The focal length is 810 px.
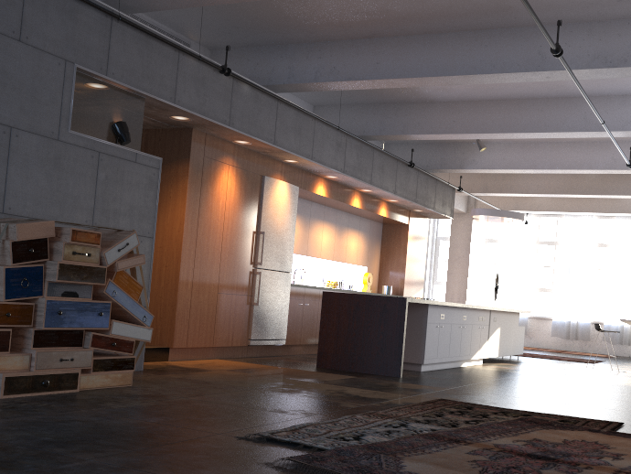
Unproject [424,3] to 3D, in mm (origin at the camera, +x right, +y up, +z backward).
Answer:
(1121, 2393, -8391)

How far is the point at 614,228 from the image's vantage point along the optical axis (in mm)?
21677

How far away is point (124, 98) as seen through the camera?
26.0ft

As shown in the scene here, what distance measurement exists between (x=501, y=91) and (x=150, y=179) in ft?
18.3

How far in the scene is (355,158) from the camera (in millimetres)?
12281

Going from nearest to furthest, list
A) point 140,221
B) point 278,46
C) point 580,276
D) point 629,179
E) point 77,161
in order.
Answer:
point 77,161 → point 140,221 → point 278,46 → point 629,179 → point 580,276

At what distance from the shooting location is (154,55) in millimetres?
8125

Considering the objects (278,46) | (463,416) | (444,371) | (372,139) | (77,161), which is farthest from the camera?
(372,139)

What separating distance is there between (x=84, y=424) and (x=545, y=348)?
62.7 ft

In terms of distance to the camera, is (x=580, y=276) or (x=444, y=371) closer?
(x=444, y=371)

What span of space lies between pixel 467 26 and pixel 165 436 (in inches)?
238

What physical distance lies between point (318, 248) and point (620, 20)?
6.56 m

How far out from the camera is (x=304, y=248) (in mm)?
13162

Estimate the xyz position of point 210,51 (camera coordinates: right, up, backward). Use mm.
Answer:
(-1360, 2404, -10704)

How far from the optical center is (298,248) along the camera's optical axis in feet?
42.6

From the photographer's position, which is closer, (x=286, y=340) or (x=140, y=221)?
(x=140, y=221)

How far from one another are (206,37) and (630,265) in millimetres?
15189

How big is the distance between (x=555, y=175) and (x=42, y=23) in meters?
12.6

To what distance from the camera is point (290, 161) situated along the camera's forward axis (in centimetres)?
1124

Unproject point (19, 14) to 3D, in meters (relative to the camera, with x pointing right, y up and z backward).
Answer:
(-2.37, 1.78, -6.66)

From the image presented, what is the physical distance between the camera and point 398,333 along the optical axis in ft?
31.7

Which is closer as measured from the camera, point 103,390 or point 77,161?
point 103,390

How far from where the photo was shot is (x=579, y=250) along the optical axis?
2204 cm
